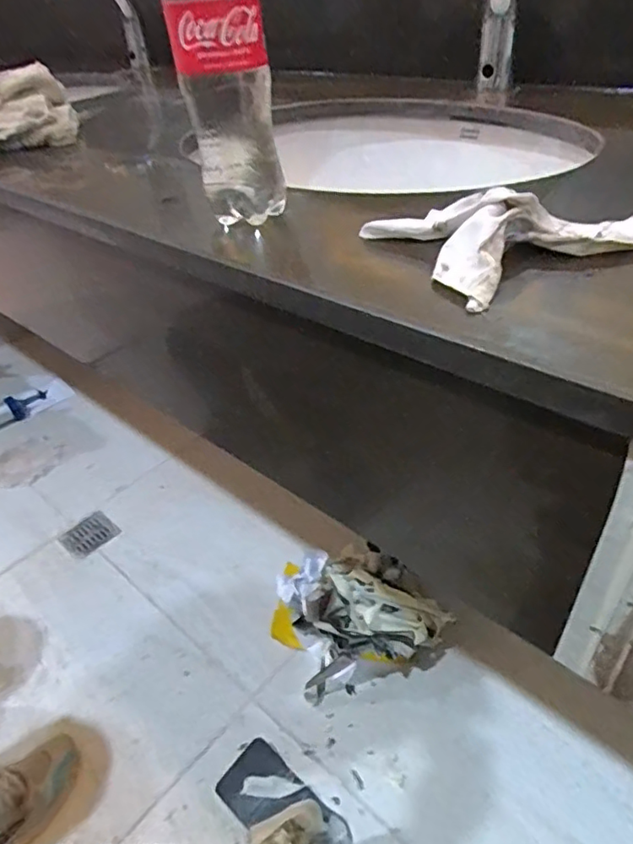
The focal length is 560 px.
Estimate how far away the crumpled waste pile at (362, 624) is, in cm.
99.9
